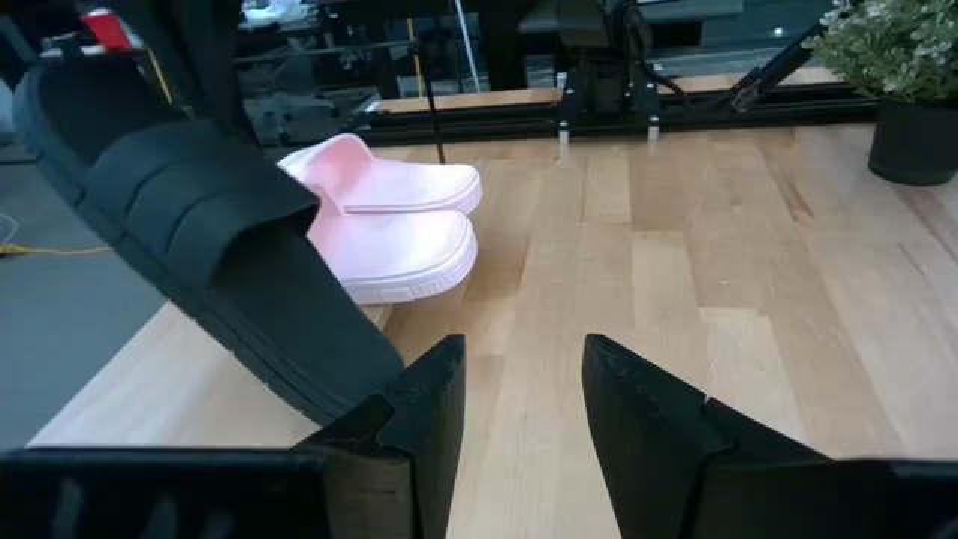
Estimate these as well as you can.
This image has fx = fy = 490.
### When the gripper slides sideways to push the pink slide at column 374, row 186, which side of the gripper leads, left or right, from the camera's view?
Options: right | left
left

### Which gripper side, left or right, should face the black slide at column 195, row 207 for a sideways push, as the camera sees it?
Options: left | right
left

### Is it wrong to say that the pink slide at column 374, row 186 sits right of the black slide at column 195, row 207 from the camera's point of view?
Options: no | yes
no

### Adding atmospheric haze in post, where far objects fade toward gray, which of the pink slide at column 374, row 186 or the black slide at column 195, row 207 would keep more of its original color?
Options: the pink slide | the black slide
the black slide

